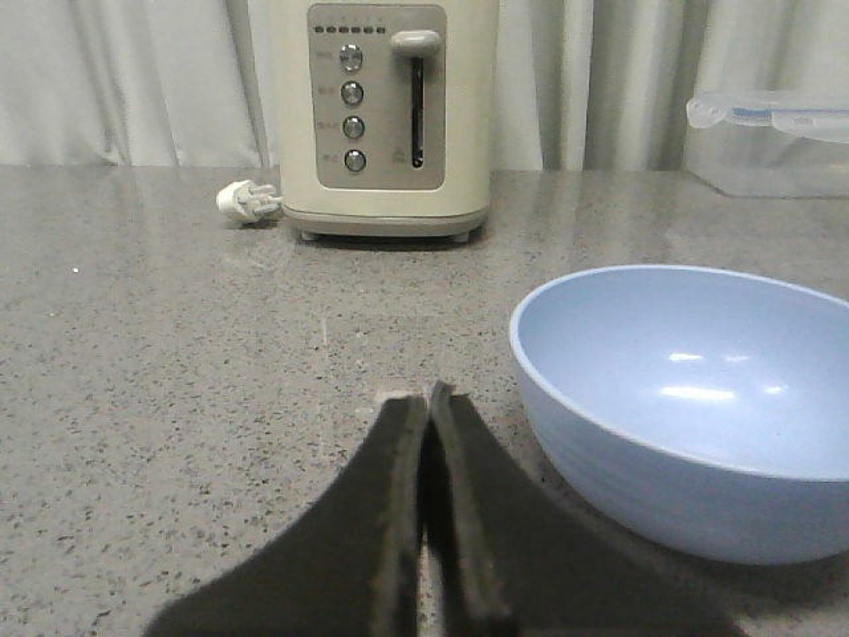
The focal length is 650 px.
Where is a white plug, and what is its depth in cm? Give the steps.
Location: (246, 202)
Opposite edges: (249, 181), (249, 222)
Span in pixels = 222 - 181 = 41 px
Actual span: about 3.2 cm
Depth = focal length * actual span / span in pixels = 650 * 3.2 / 41 = 50.7 cm
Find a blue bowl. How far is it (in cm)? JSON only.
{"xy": [685, 390], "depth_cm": 27.4}
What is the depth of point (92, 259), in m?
0.442
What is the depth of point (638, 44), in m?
0.650
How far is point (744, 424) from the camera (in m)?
0.260
